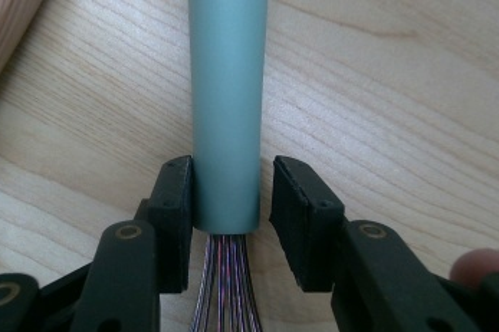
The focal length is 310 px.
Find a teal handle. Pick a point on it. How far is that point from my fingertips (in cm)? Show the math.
Where the fingertips would meet: at (239, 196), depth: about 11.2 cm
Teal handle: at (227, 20), depth: about 7.7 cm
Ahead = object depth - fingertip depth = 7.7 - 11.2 = -3.5 cm
Right of the fingertips: about -0.6 cm
Down from the fingertips: about -4.6 cm
Straight-line distance = sqrt(ahead^2 + right^2 + down^2) = sqrt((-3.5)^2 + (-0.6)^2 + (-4.6)^2) = 5.8 cm
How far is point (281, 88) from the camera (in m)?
0.114
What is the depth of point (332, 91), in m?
0.114
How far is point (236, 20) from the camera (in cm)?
7.7
